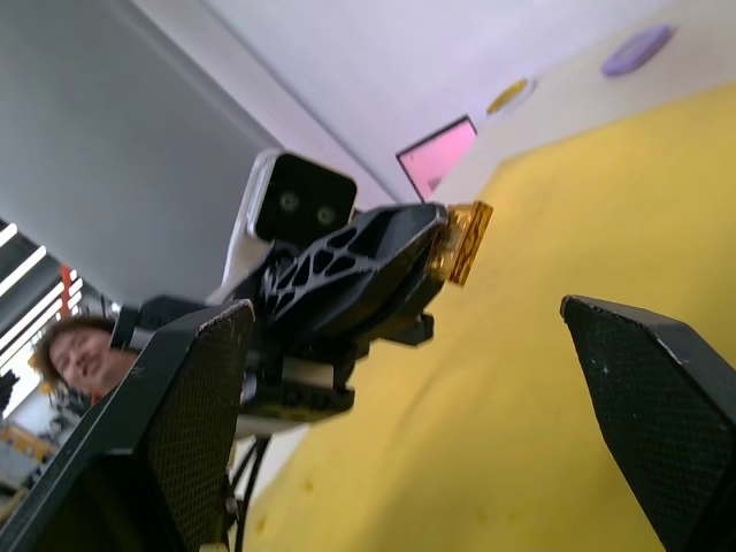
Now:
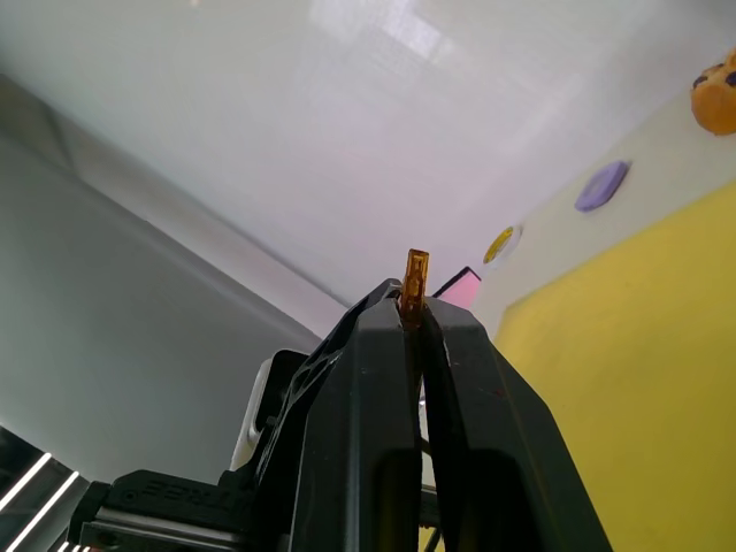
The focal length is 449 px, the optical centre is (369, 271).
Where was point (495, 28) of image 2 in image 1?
out of view
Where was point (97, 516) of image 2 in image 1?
moved
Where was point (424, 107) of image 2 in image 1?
out of view
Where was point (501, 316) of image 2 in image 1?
[495, 168]
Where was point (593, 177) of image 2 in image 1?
[631, 39]
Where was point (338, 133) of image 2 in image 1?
out of view
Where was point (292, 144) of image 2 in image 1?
out of view
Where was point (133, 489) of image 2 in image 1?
moved
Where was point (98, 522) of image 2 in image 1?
moved
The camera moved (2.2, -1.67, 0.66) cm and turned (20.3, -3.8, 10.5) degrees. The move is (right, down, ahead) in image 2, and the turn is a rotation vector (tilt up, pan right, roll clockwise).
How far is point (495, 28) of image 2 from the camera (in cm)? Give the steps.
Same point in image 1: out of view, so can't triangulate
Estimated depth ≈ 63.7 cm
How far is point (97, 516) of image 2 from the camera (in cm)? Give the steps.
Same point in image 1: it moved, so can't triangulate
Estimated depth ≈ 11.3 cm
